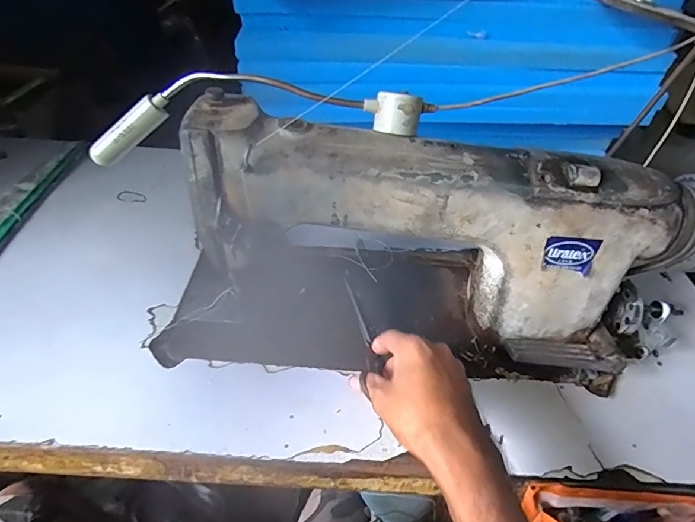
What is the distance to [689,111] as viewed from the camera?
2.17 metres

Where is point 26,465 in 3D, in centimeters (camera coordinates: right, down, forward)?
(-28.8, 18.3, 37.6)

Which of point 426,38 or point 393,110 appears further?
point 426,38

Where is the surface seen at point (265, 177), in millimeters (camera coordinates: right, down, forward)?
(-68, -69, 346)

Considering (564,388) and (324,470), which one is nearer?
(324,470)

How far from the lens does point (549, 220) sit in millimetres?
361

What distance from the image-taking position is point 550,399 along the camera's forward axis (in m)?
0.44

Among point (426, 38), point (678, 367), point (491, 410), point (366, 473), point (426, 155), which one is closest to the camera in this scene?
point (426, 155)

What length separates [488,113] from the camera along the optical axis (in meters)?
0.68

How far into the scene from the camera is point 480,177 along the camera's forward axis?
1.139 ft

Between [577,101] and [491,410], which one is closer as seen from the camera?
[491,410]

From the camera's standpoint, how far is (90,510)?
54.9 centimetres

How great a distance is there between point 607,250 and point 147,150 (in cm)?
66.7

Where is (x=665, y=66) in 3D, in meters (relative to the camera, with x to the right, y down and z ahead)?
(0.480, -0.294, 0.634)

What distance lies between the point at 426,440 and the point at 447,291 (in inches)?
10.91

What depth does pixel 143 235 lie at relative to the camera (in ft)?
2.00

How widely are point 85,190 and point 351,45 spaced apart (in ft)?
1.53

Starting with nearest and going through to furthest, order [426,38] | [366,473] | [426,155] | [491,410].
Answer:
[426,155]
[366,473]
[491,410]
[426,38]

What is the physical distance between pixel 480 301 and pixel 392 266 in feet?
0.49

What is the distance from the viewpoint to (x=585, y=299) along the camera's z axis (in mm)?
418

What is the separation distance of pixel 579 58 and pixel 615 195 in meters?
0.40

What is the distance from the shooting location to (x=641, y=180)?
36.3 cm

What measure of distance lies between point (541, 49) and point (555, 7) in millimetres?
57
